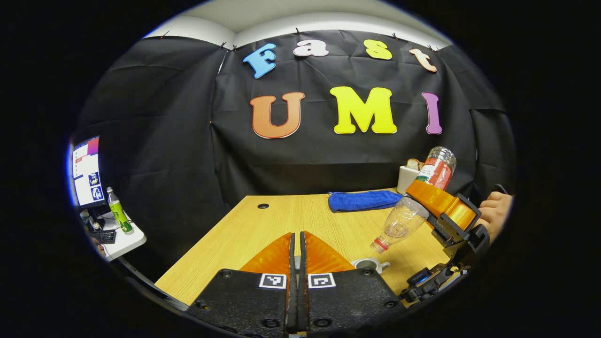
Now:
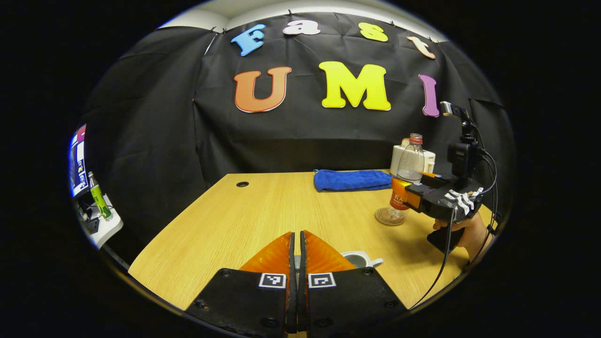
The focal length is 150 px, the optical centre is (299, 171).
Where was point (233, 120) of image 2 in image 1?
[251, 145]
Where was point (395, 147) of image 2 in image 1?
[401, 168]
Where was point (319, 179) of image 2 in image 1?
[334, 200]
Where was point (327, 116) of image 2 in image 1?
[340, 141]
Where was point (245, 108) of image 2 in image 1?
[263, 134]
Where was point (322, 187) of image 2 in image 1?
[336, 208]
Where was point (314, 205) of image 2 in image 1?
[331, 224]
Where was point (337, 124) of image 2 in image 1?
[348, 149]
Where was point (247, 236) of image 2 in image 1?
hidden
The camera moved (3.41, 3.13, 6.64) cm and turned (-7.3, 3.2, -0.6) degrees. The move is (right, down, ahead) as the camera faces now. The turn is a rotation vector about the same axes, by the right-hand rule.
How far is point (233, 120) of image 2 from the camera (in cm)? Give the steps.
Same point in image 1: (251, 145)
Lens distortion: too large to triangulate
Estimated depth ~ 66.7 cm
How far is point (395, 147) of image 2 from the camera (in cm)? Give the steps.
Same point in image 1: (401, 168)
Lens distortion: too large to triangulate
Estimated depth ~ 59.5 cm
